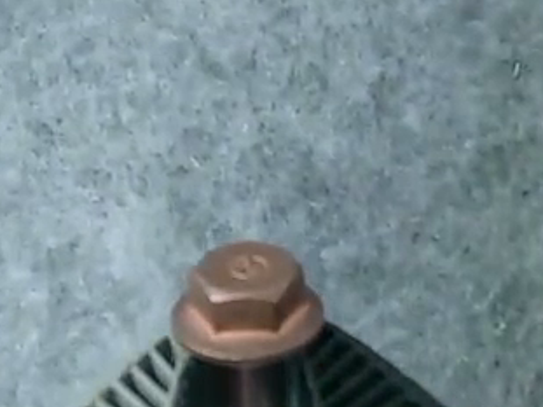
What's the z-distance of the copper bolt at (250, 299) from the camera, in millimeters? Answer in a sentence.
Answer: From where the picture was taken, the copper bolt at (250, 299) is about 110 mm away.
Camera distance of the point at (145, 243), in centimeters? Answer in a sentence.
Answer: The range from the camera to the point at (145, 243) is 16.4 cm.
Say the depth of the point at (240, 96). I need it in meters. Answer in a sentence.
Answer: The camera sees the point at (240, 96) at a depth of 0.168 m.
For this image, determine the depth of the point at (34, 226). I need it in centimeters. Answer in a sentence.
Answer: The range from the camera to the point at (34, 226) is 16.4 cm.
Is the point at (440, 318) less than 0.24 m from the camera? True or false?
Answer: True
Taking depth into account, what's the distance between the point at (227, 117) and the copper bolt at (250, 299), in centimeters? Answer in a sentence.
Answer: Taking depth into account, the point at (227, 117) and the copper bolt at (250, 299) are 6.5 cm apart.
